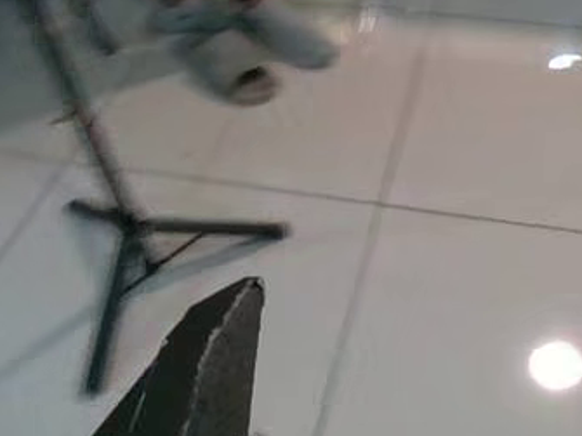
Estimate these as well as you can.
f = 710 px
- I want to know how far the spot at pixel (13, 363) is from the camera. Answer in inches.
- 39.0 in
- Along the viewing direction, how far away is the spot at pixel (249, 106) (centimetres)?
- 128.6 cm
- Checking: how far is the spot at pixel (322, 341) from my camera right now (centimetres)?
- 95.1 cm
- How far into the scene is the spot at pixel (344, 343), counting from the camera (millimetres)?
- 944 mm
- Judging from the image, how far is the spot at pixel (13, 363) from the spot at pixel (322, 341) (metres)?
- 0.411 m
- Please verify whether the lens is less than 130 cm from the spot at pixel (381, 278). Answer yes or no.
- Yes
